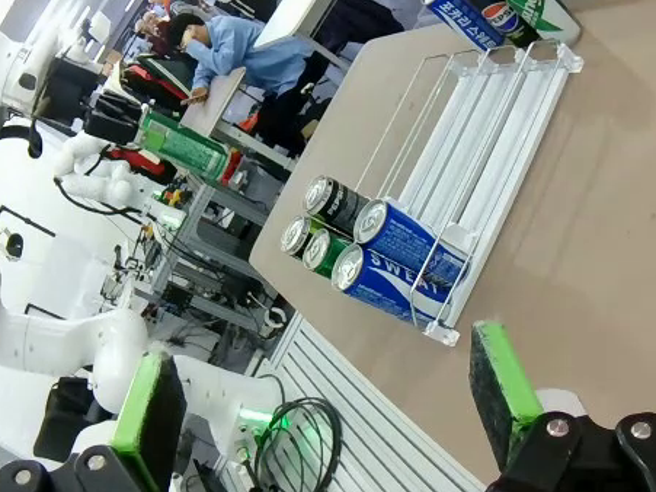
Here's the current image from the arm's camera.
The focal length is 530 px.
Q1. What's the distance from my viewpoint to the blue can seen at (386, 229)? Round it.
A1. 0.53 m

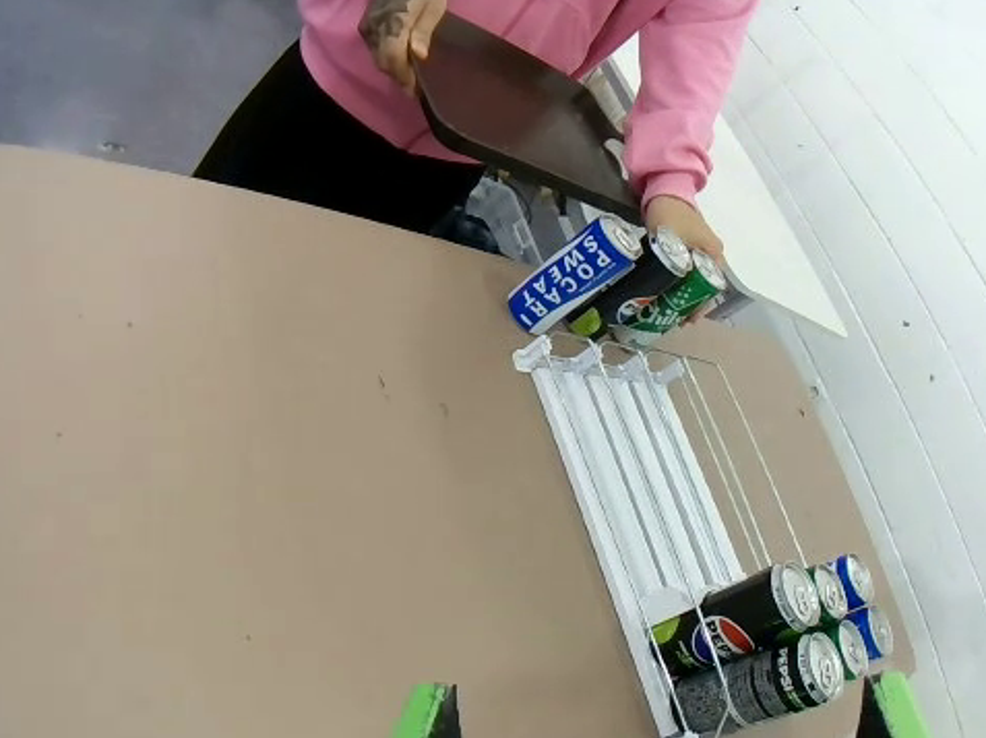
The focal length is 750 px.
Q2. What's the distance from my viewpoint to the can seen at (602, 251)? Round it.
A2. 0.64 m

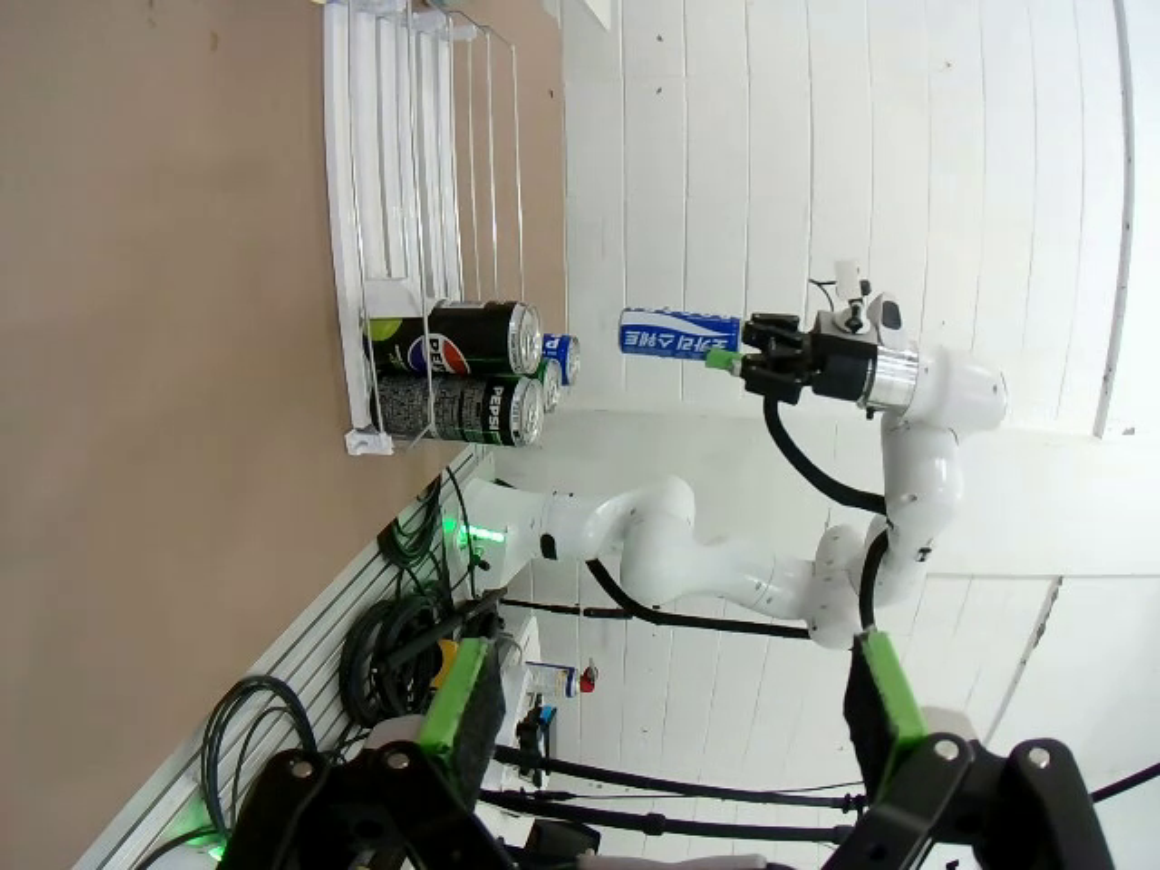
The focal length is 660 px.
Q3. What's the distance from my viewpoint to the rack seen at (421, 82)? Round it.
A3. 0.54 m

